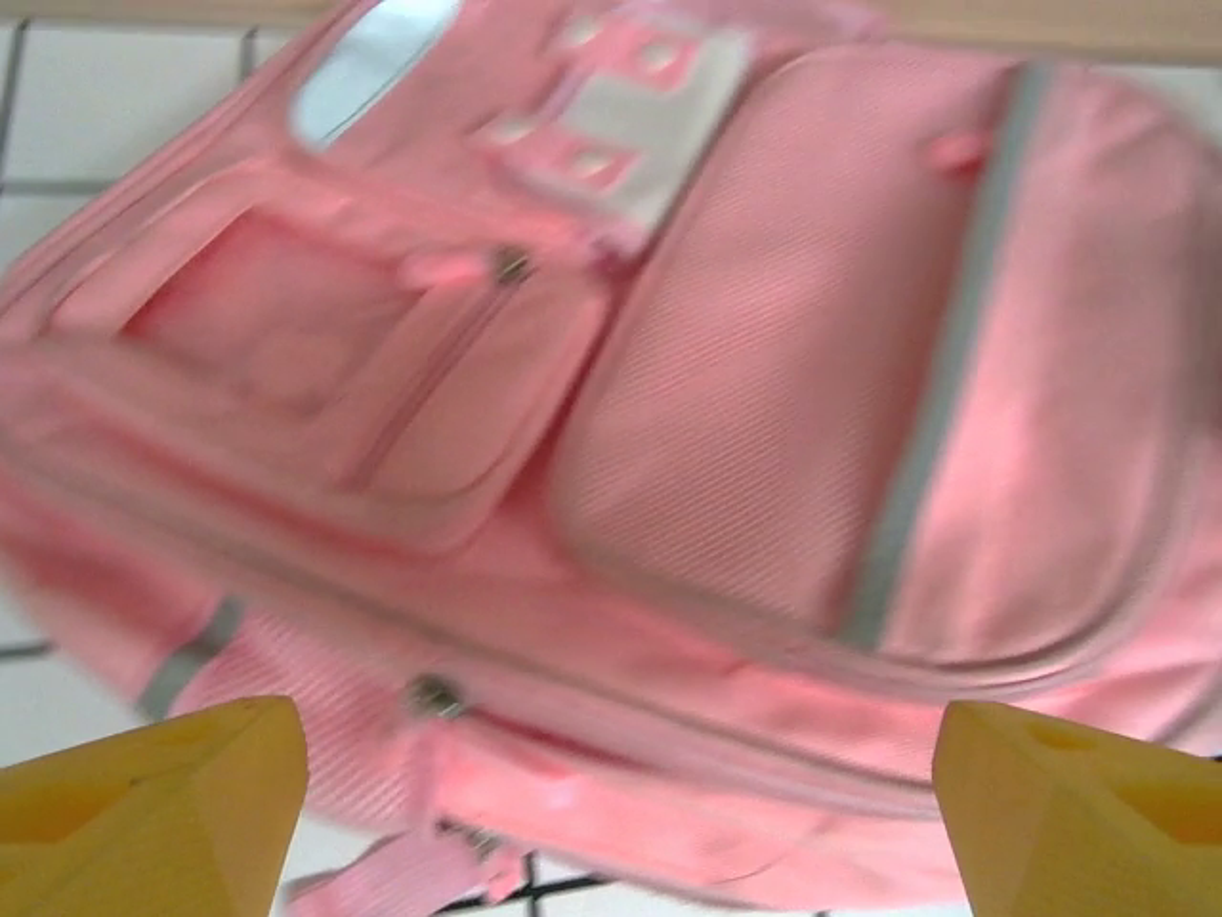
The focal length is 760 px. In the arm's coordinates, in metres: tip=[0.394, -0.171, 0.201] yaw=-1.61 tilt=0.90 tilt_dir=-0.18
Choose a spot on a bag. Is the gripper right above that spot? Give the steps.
Bag: at (617, 402)
Where the gripper would land: (538, 770)
Error right in the picture ≈ 0.015 m
Error up in the picture ≈ 0.094 m
Picture right, in the arm's axes = (cos(yaw), sin(yaw)) = (cos(-1.61), sin(-1.61)) = (-0.039, -0.999)
Picture up, in the arm's axes = (-sin(yaw), cos(yaw)) = (0.999, -0.039)
Move = error right * picture right + error up * picture up = 0.015 * (-0.039, -0.999) + 0.094 * (0.999, -0.039) = (0.093, -0.019) m
Goal = tip + move = (0.394, -0.171) + (0.093, -0.019) = (0.487, -0.190) m
Distance to move = sqrt(0.093^2 + (-0.019)^2) = 0.095 m
Lined up (within 0.02 m)? 0.095 >= 0.02, so no
